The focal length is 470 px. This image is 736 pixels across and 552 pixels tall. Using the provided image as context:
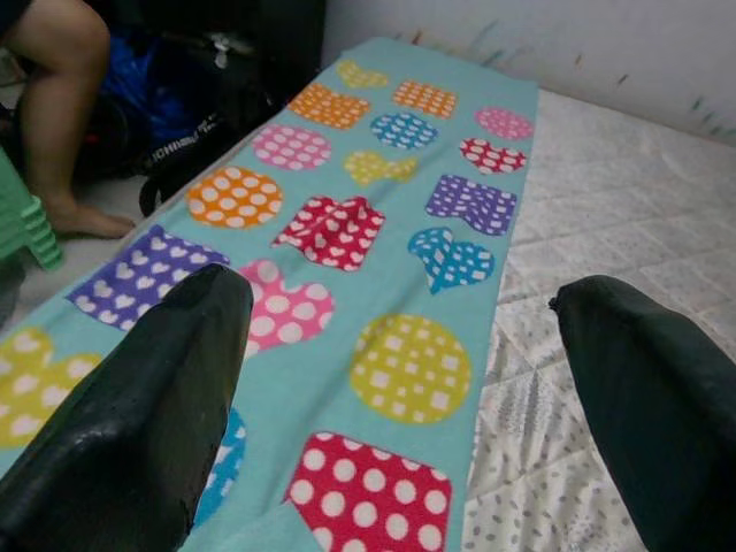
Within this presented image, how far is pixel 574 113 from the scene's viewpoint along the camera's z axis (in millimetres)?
776

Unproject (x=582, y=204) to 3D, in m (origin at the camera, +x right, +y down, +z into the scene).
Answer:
(0.257, -0.087, 0.571)

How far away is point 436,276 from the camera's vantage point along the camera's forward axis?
420 millimetres

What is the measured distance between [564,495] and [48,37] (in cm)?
75.1

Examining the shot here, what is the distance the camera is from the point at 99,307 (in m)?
0.333

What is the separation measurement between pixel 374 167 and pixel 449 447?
13.02 inches

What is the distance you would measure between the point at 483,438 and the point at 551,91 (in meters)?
0.740

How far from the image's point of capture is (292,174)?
0.494 metres

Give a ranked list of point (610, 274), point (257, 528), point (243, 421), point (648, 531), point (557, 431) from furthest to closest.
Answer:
point (610, 274), point (557, 431), point (243, 421), point (257, 528), point (648, 531)

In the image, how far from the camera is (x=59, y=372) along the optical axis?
11.55 inches

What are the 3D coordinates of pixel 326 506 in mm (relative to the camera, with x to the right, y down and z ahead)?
(-26, 131, 265)

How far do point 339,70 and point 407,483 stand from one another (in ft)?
2.025

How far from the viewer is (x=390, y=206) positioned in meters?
0.483

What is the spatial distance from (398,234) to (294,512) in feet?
0.876

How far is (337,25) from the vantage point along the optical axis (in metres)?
0.896

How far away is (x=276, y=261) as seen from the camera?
1.274 feet

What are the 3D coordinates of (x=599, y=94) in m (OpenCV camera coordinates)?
(0.407, -0.323, 0.835)

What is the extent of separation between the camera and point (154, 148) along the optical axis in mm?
869

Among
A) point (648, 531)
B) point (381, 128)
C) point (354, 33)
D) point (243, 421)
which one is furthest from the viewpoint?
point (354, 33)

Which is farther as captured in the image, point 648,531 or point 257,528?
point 257,528

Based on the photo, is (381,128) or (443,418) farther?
(381,128)

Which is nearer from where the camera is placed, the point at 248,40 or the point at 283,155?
the point at 283,155

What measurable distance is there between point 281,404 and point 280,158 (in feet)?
0.978
